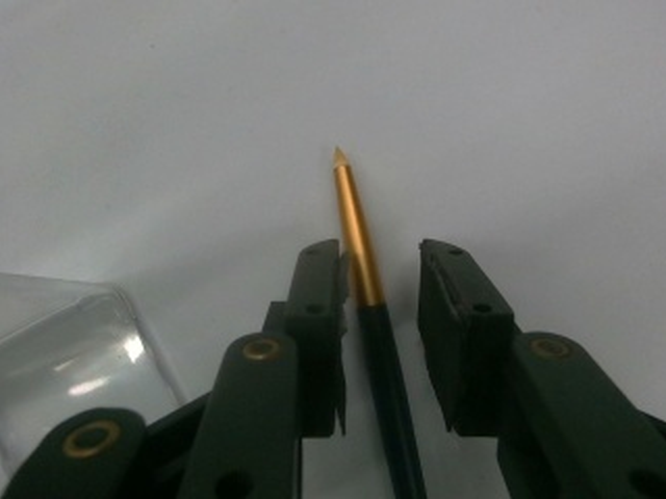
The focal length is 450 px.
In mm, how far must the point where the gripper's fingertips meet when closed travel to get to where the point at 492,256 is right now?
31

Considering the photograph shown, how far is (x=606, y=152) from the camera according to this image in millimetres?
118

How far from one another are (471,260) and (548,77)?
68 millimetres

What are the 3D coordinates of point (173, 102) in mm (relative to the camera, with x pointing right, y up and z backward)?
(-42, 38, -118)

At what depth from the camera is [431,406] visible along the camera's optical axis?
0.111 m

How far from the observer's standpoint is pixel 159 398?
0.109 m

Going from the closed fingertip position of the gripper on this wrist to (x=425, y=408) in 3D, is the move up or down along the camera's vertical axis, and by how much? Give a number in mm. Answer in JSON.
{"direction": "down", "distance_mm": 32}

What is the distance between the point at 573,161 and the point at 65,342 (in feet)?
0.453

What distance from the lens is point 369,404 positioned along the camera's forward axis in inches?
4.38

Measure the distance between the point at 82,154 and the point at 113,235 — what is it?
2.3 cm

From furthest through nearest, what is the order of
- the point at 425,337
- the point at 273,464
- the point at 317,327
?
the point at 425,337, the point at 317,327, the point at 273,464

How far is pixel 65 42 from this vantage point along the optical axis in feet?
0.392

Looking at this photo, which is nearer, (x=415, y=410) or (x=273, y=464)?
(x=273, y=464)

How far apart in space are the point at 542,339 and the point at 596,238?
0.061 m

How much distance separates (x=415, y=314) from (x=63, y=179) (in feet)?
0.314

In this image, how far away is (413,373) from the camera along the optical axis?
11.2 centimetres

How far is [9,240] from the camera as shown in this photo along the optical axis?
114 mm

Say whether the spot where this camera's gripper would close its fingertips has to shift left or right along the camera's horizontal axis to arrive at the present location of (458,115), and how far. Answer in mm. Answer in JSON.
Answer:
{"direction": "right", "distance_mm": 23}

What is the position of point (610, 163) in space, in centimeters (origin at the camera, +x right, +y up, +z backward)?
(7.4, 2.3, -11.8)

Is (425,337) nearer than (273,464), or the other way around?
(273,464)

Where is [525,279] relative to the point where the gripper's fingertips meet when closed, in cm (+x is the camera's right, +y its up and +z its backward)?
(3.8, 0.0, -0.1)

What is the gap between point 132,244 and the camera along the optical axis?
114 millimetres

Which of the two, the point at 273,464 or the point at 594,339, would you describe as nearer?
the point at 273,464

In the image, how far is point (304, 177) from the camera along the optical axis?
4.59 inches

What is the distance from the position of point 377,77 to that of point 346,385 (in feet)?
0.264

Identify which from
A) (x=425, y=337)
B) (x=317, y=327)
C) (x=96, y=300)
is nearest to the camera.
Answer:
(x=317, y=327)

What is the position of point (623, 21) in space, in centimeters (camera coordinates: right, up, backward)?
(8.0, 6.3, -12.3)
